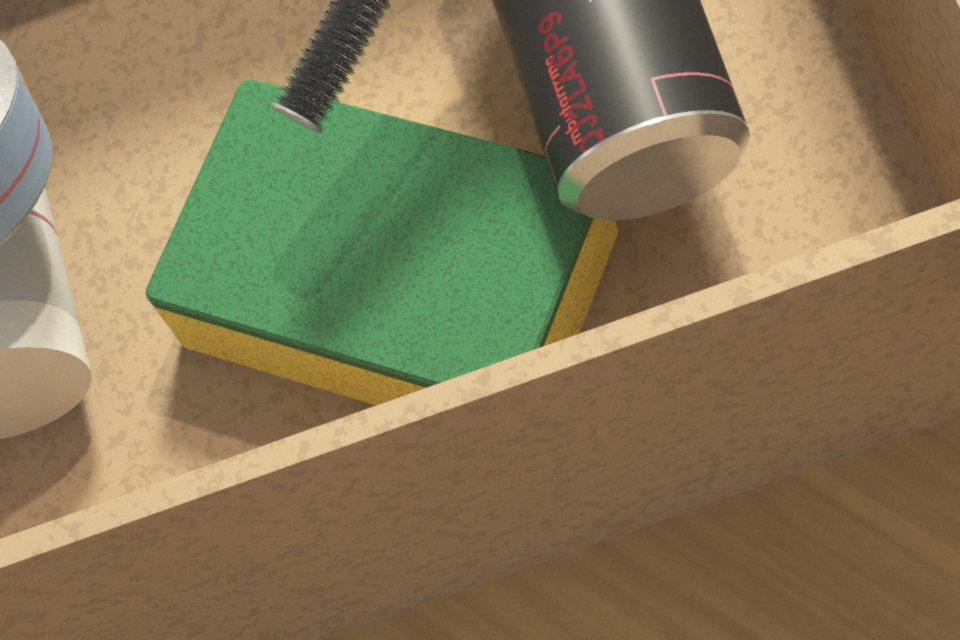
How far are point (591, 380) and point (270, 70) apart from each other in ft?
0.710

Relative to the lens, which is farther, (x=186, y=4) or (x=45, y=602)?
(x=186, y=4)

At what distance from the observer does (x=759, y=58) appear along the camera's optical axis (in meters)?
0.673

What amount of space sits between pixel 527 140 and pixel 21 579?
0.221 m

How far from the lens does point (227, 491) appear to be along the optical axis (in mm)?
521

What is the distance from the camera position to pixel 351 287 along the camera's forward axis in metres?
0.625

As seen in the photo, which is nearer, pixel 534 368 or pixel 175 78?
pixel 534 368

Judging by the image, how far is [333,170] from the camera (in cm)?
64.1

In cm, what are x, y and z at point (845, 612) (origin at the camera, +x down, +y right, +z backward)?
(7.8, 9.7, -60.5)

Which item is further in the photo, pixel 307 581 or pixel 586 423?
pixel 307 581

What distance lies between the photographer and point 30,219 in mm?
648

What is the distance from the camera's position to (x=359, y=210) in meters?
0.634

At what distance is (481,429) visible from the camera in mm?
533

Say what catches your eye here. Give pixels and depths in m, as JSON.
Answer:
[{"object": "sponge", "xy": [372, 251], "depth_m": 0.628}]

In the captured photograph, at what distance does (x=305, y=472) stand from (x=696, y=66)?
0.498ft

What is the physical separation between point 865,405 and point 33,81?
0.287 m

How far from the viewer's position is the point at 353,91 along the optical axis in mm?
693

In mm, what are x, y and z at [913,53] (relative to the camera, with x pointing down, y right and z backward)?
(-72, 116, -610)
